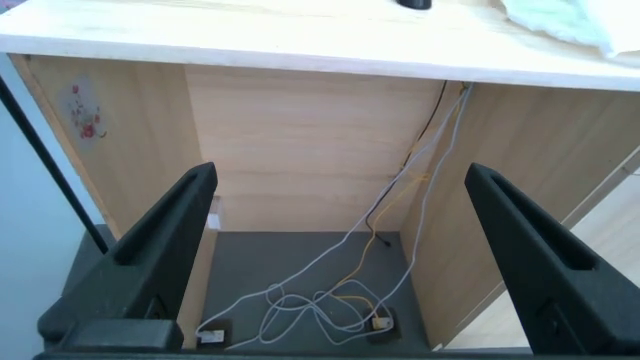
Question: i need the depth for point (418,184)
Answer: Point (418,184) sits about 48.2 inches away.

Question: Estimate the distance from the camera to point (442,203).
Answer: 42.2 inches or so.

Question: Is point (155,219) nearer the camera than point (553,62), or is it the reverse?
Answer: Looks like point (155,219).

Question: Point (236,165) is how far from the camera?
Answer: Depth: 43.0 inches.

Question: Point (38,71) — depth?
Answer: The camera is 9.8 inches from point (38,71).

Question: What depth does the camera see point (304,300) at?
Answer: 46.8 inches from the camera.

